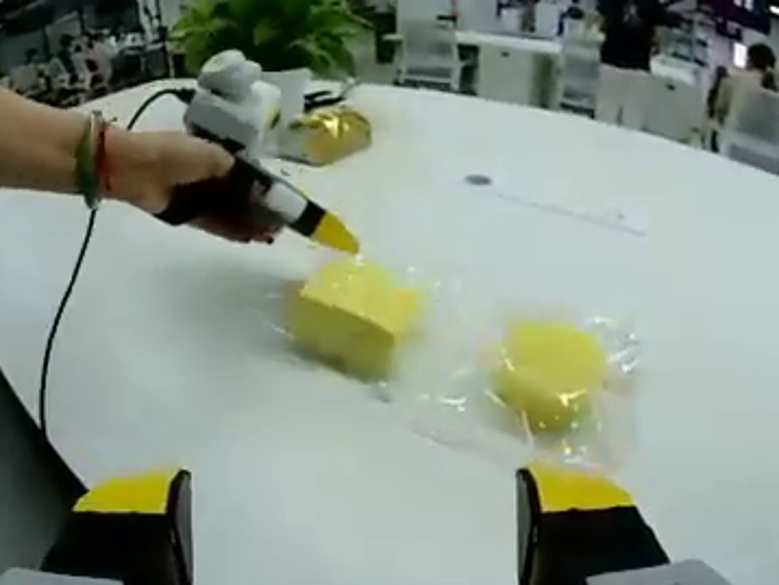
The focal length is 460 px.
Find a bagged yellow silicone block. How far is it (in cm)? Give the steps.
Location: (353, 318)
Endpoints: (300, 287), (405, 340)
Size in the image = √((405 - 300)² + (340 - 287)²) = 118 px
Real size ≈ 9.2 cm
Distance from the camera = focal length · real size / size in the image = 460 · 9.2 / 118 = 35.9 cm
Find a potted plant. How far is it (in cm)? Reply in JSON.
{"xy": [290, 29], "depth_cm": 75.8}
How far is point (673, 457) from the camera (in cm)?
24.2
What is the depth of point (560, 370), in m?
0.28
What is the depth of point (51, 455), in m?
0.28
